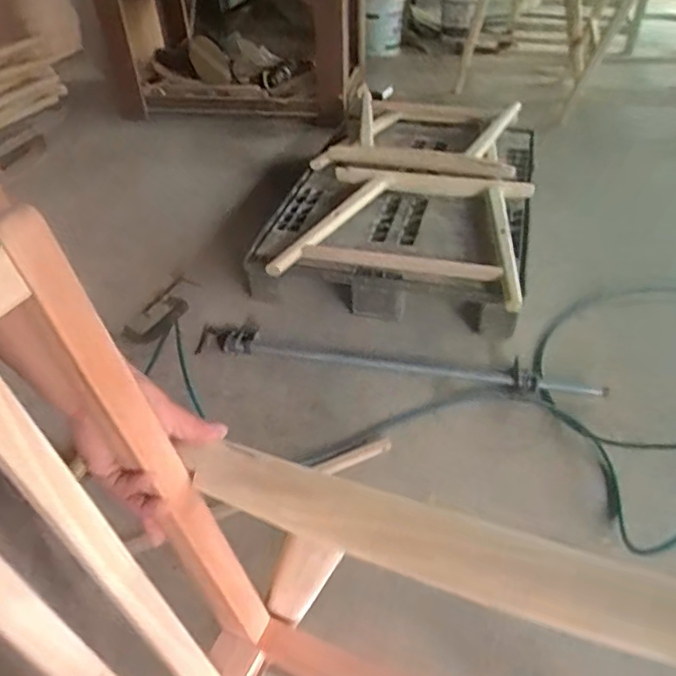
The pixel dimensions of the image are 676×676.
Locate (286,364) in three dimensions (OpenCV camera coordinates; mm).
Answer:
(-136, 70, 1497)

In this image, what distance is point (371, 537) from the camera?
47.9 centimetres

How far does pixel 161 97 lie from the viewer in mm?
2589

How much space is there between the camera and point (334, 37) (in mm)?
2153

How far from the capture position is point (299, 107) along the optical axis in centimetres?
234.2

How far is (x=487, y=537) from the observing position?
46.7 centimetres

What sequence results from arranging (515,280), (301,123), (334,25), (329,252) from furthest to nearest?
(301,123) → (334,25) → (329,252) → (515,280)

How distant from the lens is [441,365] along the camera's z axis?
1.433 m

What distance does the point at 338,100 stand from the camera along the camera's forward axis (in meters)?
2.254

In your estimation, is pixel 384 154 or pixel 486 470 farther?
pixel 384 154

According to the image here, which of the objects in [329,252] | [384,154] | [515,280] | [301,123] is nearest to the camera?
[515,280]

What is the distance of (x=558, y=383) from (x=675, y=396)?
25.3 centimetres

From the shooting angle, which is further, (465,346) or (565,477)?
(465,346)

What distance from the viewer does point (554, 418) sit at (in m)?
1.280

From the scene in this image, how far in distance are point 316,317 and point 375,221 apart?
33.6 cm

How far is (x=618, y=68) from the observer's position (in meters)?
2.113

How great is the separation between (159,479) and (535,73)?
2.233 m

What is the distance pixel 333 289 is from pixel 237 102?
4.280 feet

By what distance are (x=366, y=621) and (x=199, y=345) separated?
0.846m

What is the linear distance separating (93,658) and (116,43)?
2.554 meters

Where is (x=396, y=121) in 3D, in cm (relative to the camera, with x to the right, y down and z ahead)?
(21.1, -78.5, 208.2)

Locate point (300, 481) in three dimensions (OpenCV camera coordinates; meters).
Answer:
(-0.034, 0.130, 0.517)

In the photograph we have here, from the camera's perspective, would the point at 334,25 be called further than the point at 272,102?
No
